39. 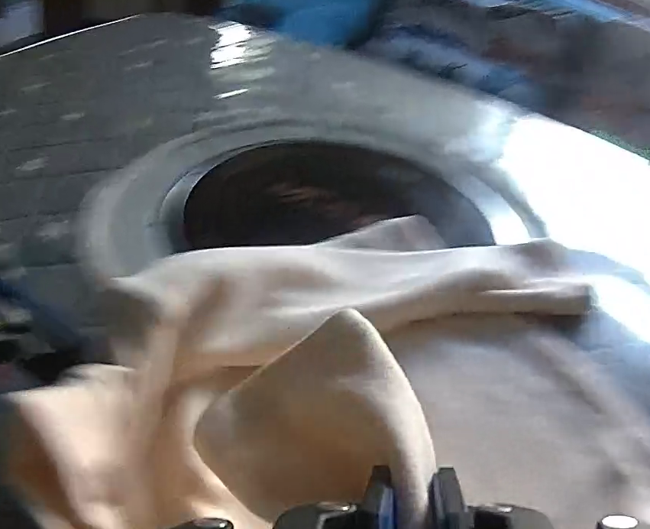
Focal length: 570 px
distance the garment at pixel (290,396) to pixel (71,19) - 150 inches
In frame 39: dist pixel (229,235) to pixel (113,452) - 8 inches
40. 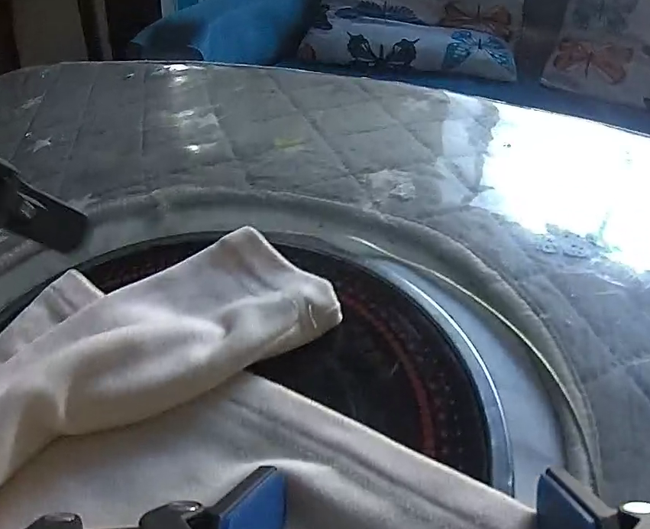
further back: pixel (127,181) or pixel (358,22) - pixel (358,22)
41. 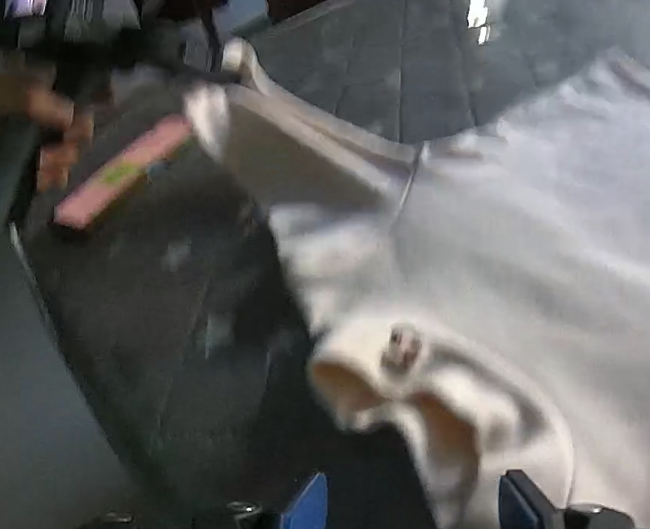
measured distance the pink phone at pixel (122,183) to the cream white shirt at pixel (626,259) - 16 inches
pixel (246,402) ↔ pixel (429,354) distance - 3 inches
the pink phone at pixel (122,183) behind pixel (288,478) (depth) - 10 inches
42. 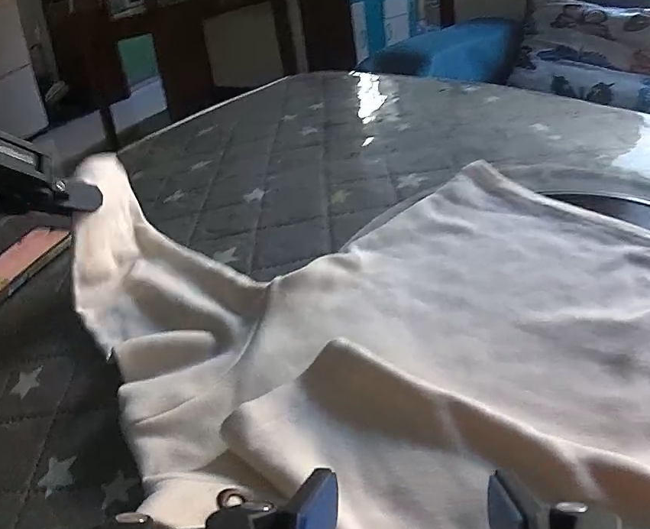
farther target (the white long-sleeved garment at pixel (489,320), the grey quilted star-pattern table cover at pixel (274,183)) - the grey quilted star-pattern table cover
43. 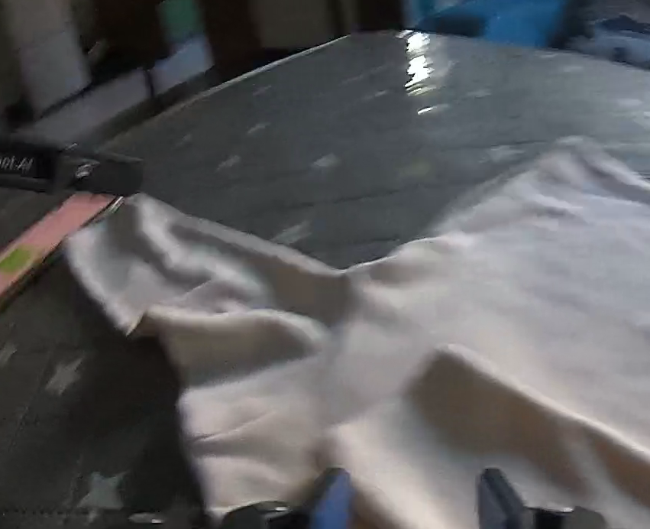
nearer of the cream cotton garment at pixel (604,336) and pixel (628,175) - the cream cotton garment at pixel (604,336)
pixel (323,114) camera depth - 20 inches
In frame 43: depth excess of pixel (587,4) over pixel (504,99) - 45 inches
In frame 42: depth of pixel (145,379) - 11 inches
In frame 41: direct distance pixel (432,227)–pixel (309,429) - 5 inches
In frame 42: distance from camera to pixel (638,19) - 59 inches
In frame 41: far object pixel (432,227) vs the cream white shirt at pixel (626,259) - pixel (432,227)
